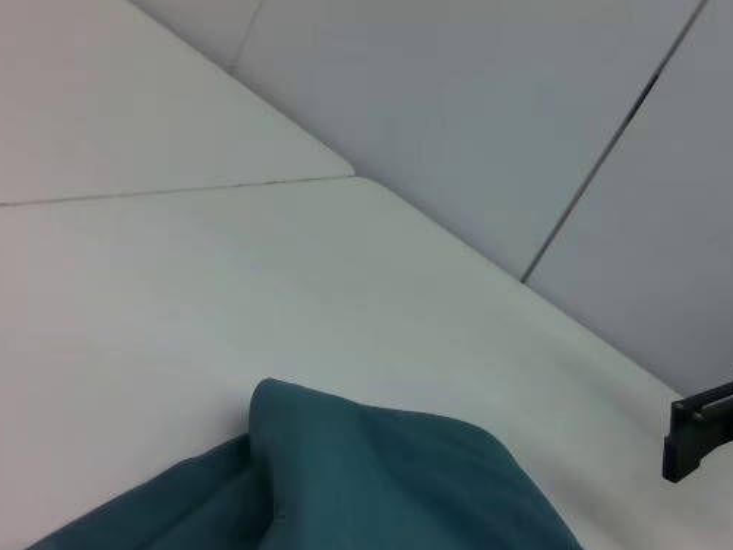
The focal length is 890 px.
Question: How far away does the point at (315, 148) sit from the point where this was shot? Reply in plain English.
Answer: It's roughly 87.7 centimeters from the lens.

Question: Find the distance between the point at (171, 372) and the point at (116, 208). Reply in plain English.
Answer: About 16.1 centimeters, straight-line.

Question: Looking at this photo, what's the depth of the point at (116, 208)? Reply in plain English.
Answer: 55.0 centimeters.

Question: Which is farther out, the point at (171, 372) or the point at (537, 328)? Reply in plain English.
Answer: The point at (537, 328), I'd say.

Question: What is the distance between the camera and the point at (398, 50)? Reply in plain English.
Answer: The camera is 86.4 centimeters from the point at (398, 50).

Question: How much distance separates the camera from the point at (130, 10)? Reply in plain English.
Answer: It's about 95.9 centimeters away.

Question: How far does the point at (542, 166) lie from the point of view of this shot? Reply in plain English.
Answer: The camera is 81.6 centimeters from the point at (542, 166).

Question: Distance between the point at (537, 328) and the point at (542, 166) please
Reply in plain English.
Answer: That's roughly 16.0 centimeters.

